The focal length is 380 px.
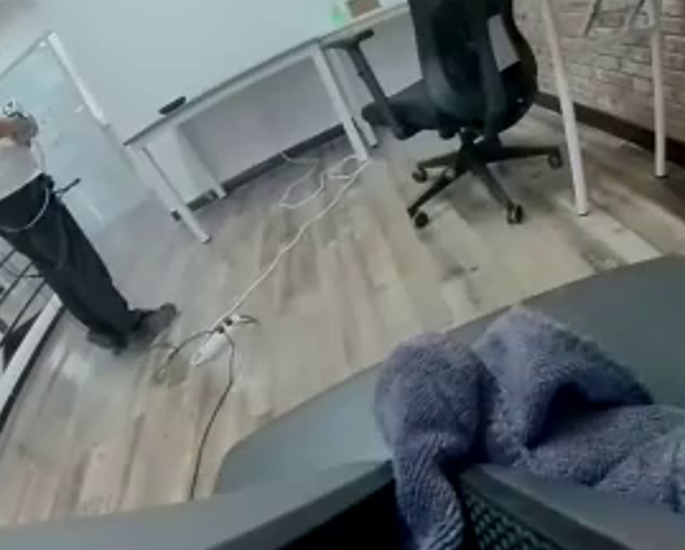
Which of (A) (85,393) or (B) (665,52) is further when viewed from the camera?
(A) (85,393)

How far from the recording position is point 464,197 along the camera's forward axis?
1438 millimetres

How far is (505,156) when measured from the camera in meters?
1.322

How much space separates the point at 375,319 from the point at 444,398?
1.075 meters

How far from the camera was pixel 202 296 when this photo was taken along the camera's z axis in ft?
6.126

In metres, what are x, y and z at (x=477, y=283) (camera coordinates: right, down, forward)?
(0.389, 0.026, 1.067)

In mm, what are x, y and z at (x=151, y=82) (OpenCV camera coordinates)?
(-1378, -1317, 2517)

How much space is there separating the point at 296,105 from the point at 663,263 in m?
2.886

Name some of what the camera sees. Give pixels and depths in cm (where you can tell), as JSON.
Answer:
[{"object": "armrest", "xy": [653, 329], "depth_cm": 10.7}, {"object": "cloth", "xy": [592, 411]}]

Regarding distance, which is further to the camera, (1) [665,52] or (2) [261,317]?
(2) [261,317]

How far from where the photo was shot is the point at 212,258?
7.065 ft

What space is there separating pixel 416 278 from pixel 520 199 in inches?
19.22

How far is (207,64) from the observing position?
2.480 m

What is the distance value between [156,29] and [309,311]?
2.321 meters

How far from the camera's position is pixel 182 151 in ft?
9.280

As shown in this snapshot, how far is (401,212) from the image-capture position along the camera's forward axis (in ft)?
5.194

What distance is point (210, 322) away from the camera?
1654 millimetres

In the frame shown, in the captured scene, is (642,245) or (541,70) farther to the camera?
(541,70)
